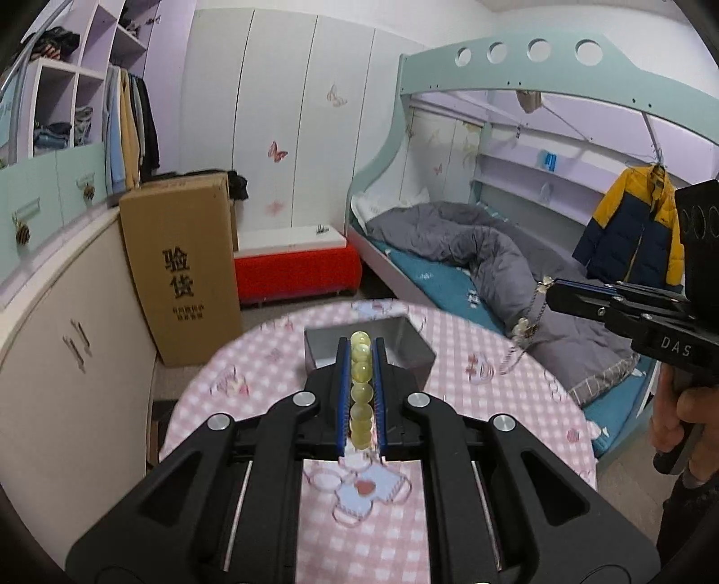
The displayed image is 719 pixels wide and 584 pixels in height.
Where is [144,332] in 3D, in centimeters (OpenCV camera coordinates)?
(-94.9, 24.0, 91.9)

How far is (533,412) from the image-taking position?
309mm

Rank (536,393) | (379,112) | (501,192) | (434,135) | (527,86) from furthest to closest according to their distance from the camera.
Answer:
1. (501,192)
2. (434,135)
3. (379,112)
4. (527,86)
5. (536,393)

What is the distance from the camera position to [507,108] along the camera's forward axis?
1727 millimetres

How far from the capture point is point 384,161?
180.3cm

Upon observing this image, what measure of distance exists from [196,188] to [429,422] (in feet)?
3.33

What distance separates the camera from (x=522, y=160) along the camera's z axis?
5.613ft

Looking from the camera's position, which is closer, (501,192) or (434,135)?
(434,135)

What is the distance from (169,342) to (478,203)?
8.182 feet

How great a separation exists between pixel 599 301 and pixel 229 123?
173.7cm

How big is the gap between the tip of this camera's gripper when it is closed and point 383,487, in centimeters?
20.4

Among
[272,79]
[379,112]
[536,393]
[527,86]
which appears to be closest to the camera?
[536,393]

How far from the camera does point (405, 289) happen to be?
1.32 meters

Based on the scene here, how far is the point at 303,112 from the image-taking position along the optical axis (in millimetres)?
1447

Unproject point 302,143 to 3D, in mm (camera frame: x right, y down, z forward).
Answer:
(-362, -827, 1546)

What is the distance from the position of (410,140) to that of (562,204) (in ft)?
3.86

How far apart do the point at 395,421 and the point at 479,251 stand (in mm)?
1326

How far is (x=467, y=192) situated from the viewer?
88.13 inches

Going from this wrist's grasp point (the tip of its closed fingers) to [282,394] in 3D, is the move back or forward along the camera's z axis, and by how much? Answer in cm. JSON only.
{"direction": "forward", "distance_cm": 18.8}

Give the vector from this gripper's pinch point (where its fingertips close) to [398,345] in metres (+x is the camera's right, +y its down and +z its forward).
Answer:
(0.056, 0.067, 0.272)

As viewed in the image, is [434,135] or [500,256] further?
[434,135]

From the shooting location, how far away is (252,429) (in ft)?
0.23

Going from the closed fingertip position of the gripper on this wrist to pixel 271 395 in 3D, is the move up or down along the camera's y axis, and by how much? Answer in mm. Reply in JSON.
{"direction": "down", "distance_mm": 114}

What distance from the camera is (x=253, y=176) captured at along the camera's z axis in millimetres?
1521

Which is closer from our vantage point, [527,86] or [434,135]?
[527,86]

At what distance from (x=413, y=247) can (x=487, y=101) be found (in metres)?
1.62

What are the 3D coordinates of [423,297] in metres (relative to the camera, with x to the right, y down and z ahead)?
(0.270, 0.087, 1.189)
